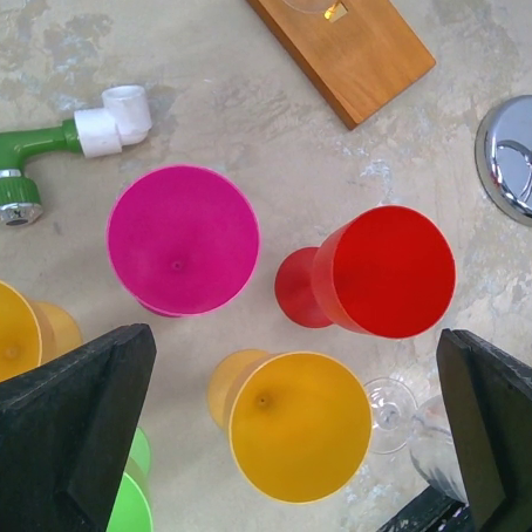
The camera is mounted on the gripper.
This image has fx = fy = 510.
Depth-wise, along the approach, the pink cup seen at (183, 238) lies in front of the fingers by 170 mm.
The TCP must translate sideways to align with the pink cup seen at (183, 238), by 90 mm left.
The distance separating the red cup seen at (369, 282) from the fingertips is 240 mm.
